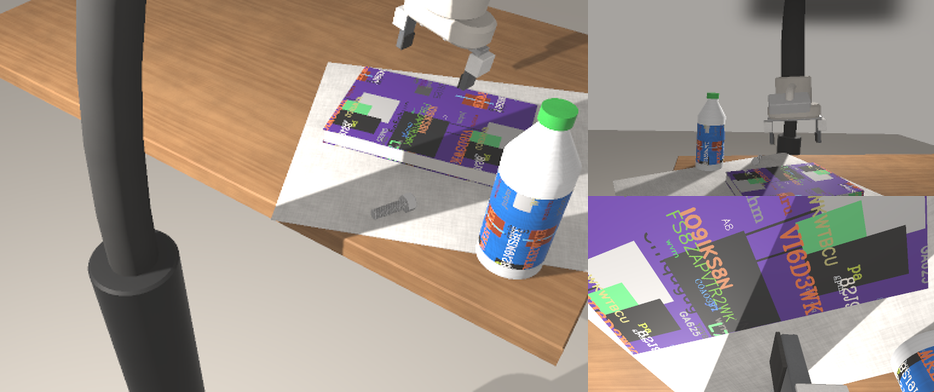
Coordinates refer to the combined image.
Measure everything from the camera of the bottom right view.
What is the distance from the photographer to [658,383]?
1.003ft

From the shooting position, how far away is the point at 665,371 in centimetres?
29.0

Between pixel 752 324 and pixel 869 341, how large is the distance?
10.8 centimetres

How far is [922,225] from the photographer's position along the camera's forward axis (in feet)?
0.554

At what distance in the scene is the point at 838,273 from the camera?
0.617ft

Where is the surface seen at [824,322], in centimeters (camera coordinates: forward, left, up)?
(24.2, -5.2, -2.4)

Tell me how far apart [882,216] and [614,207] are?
6.16 inches

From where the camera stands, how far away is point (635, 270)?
187 mm

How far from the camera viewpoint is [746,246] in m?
0.176

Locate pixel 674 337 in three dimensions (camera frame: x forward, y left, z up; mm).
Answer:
(228, 74, -37)

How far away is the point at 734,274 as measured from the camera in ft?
0.619

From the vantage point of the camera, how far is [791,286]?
0.639 ft
